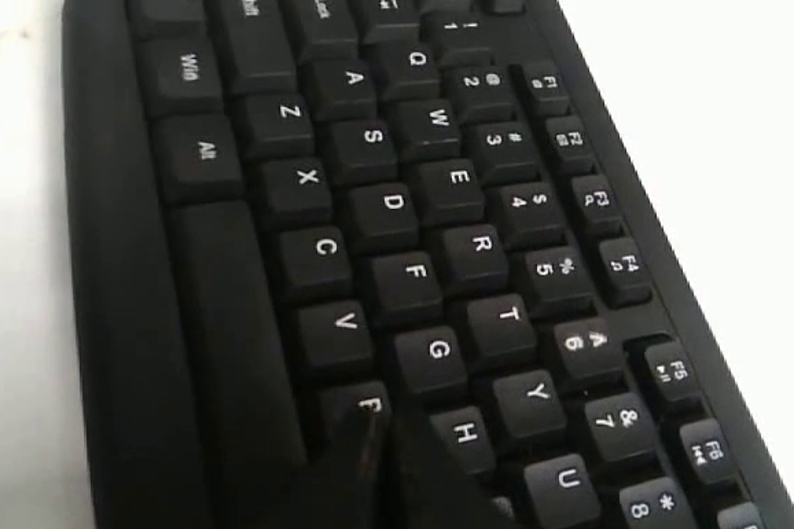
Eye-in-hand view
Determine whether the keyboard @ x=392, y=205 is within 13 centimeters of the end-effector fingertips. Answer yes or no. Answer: Yes.
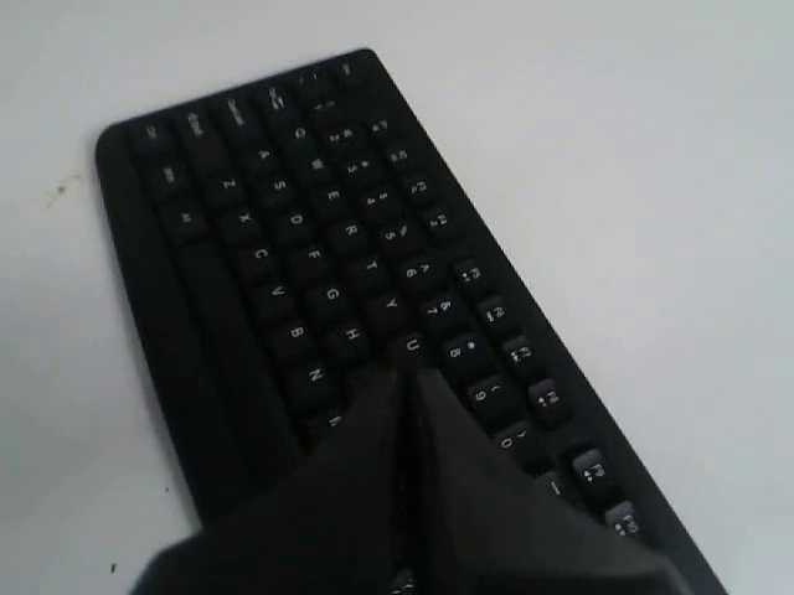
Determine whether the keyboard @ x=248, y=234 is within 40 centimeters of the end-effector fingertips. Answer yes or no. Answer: Yes.
